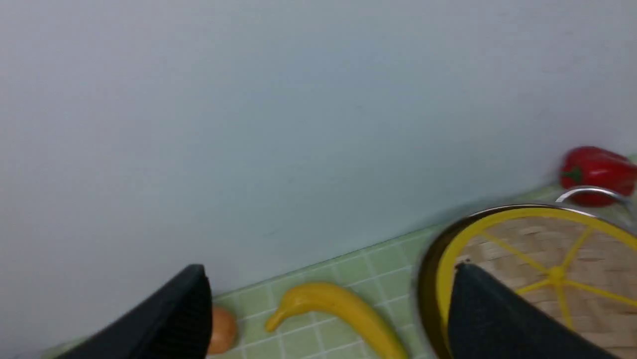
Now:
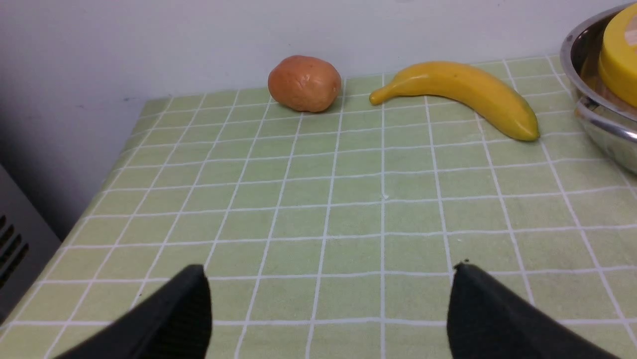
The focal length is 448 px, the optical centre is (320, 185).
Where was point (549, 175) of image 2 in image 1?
out of view
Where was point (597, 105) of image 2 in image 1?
out of view
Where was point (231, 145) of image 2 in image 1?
out of view
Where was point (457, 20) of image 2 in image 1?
[322, 234]
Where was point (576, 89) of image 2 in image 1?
[428, 353]
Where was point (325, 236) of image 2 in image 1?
out of view
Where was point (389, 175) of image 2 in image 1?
out of view
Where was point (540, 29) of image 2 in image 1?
[391, 222]
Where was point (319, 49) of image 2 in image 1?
hidden
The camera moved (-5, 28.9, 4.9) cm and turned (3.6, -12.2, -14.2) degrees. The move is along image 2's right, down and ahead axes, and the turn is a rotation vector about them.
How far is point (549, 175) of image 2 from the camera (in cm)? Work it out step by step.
In image 1: out of view, so can't triangulate
Estimated depth ≈ 35.8 cm
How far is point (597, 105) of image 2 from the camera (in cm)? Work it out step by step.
In image 1: out of view, so can't triangulate
Estimated depth ≈ 31.7 cm
